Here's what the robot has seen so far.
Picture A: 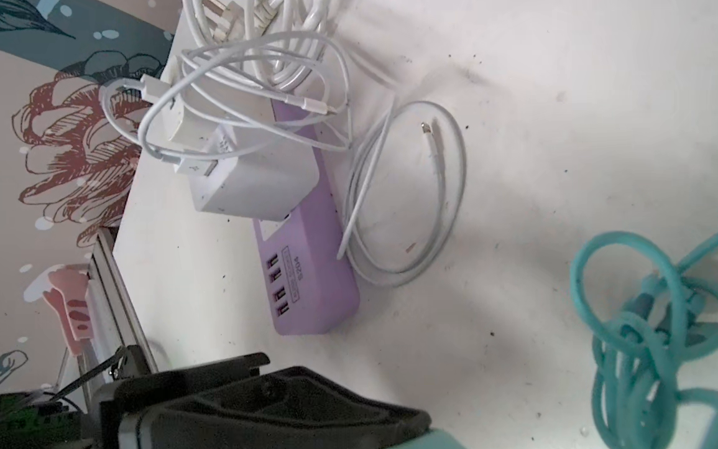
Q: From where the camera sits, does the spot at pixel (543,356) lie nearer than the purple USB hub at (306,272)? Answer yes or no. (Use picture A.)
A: Yes
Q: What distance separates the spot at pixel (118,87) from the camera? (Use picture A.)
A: 59.8 centimetres
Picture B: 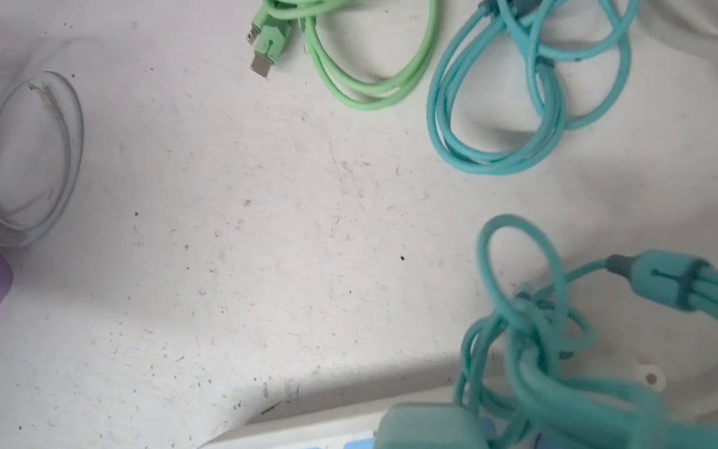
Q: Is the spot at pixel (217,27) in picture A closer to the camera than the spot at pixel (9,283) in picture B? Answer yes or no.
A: No
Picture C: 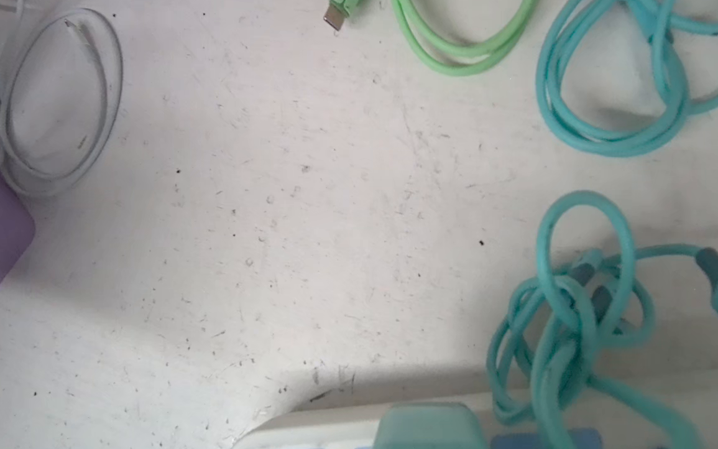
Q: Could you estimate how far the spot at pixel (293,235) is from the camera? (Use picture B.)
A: 21.3 centimetres
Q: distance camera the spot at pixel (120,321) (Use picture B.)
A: 24.9 centimetres
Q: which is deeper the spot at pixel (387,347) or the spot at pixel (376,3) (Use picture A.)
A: The spot at pixel (376,3)
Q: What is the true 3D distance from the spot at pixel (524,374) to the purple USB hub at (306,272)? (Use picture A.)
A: 13.5 centimetres
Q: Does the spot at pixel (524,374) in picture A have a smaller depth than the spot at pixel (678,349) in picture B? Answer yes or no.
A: No
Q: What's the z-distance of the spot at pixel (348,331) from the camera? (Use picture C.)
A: 18.1 centimetres
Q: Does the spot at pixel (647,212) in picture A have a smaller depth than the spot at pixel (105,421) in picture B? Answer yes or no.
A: Yes
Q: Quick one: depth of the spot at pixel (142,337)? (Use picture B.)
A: 24.1 centimetres
